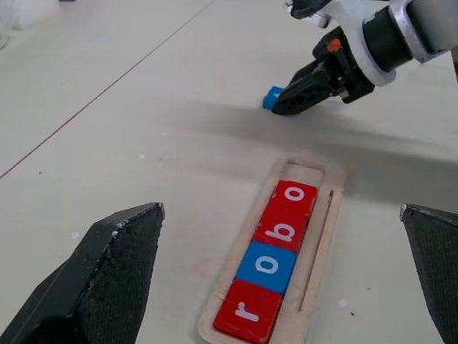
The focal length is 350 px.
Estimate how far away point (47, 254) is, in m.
0.220
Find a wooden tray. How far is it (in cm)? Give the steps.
Pixel: (318, 269)
Opposite edges: (235, 241), (322, 274)
Apparent size = √((322 − 235)² + (274 − 241)²) = 93 px
Actual size ≈ 5.9 cm
Depth = focal length × actual size / apparent size = 350 × 5.9 / 93 = 22.2 cm
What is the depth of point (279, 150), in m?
0.304
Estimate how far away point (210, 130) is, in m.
0.321
